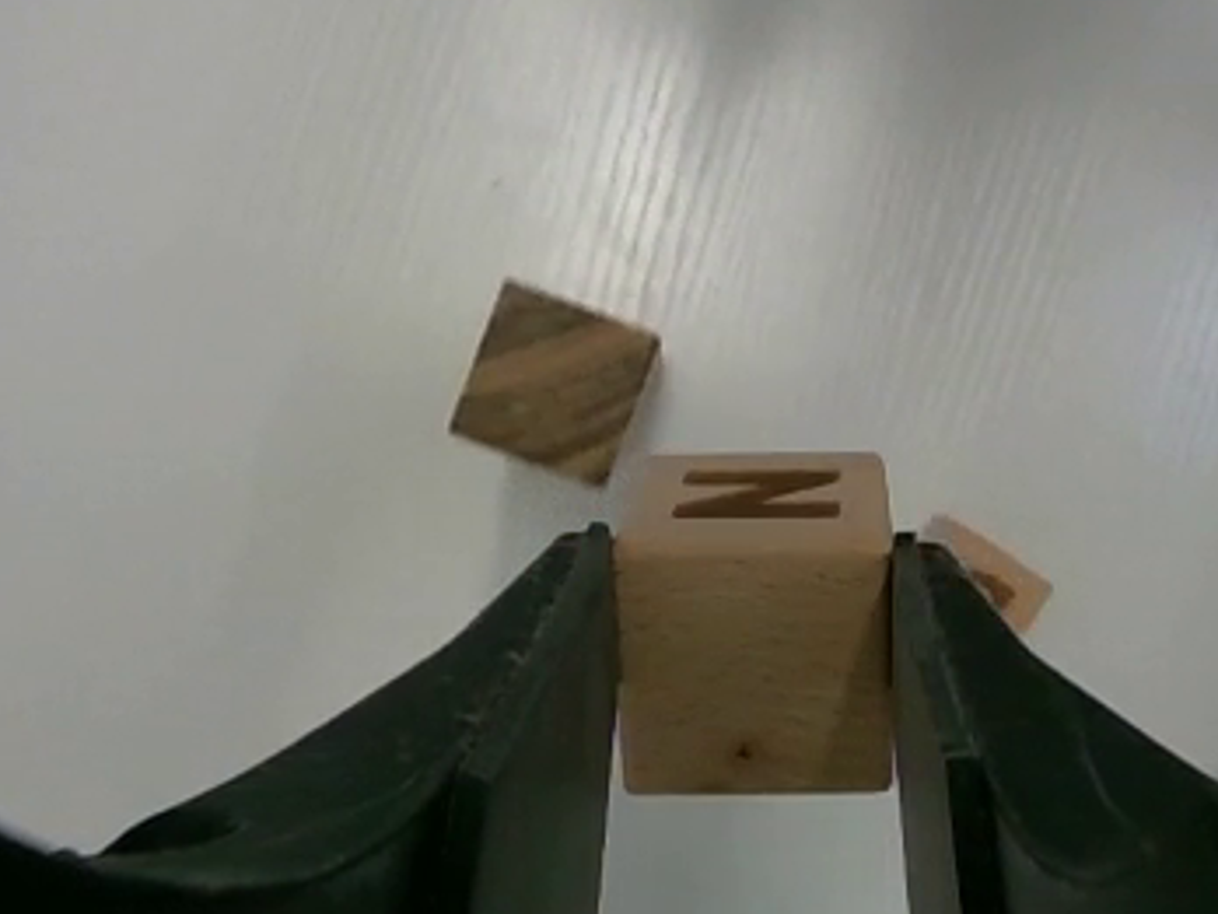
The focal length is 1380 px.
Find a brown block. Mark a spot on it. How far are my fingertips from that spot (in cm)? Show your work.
Where the fingertips would meet: at (755, 565), depth ≈ 14.9 cm
Brown block: at (754, 558), depth ≈ 14.2 cm
Ahead = object depth − fingertip depth = 14.2 − 14.9 = -0.7 cm
Right of the fingertips ≈ 0.0 cm
Down from the fingertips ≈ -0.1 cm
Distance = √(ahead² + right² + down²) = √((-0.7)² + 0.0² + (-0.1)²) = 0.7 cm
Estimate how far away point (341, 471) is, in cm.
35.1
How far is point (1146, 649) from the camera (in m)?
0.374
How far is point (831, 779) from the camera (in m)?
0.150
